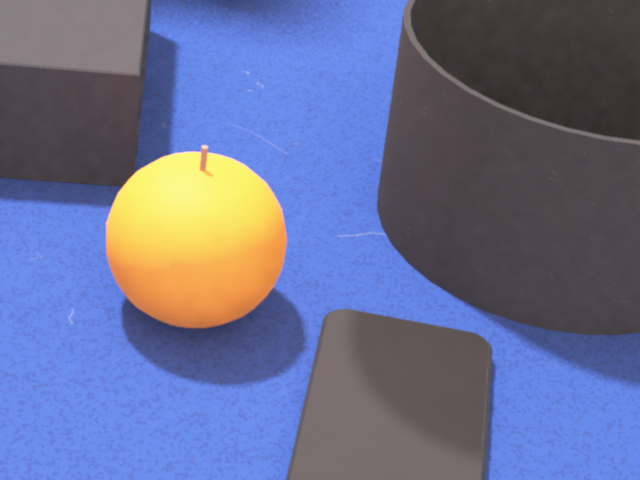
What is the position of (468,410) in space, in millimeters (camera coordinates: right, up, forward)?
(56, -64, 510)

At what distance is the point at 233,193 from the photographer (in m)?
0.51

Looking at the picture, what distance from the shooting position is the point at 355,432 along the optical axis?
49.2 cm

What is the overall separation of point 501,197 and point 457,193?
0.02 meters

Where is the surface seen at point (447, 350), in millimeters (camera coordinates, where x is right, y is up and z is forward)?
(51, -44, 538)

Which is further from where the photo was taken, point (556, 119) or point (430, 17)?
point (556, 119)

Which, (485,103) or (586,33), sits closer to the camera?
(485,103)

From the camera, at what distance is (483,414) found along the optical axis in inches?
20.04

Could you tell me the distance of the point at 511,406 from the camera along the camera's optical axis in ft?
1.73

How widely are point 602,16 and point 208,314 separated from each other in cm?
27.0

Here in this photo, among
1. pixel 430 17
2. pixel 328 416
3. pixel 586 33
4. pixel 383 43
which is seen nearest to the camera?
pixel 328 416

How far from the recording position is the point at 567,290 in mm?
558

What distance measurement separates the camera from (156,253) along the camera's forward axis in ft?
1.65

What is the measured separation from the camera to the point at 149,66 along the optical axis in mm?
716

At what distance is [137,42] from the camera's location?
61.0 cm

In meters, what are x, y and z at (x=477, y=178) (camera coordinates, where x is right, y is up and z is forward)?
(0.063, 0.025, 0.547)

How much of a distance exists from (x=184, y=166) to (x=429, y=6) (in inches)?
6.51

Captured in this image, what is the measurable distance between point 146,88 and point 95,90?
0.11m

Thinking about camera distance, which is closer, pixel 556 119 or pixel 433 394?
pixel 433 394

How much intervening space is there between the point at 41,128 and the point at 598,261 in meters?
0.25

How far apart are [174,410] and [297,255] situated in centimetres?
11.5

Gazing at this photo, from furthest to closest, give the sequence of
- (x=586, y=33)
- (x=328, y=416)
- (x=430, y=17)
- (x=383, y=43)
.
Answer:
(x=383, y=43) → (x=586, y=33) → (x=430, y=17) → (x=328, y=416)

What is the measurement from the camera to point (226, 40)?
752 mm
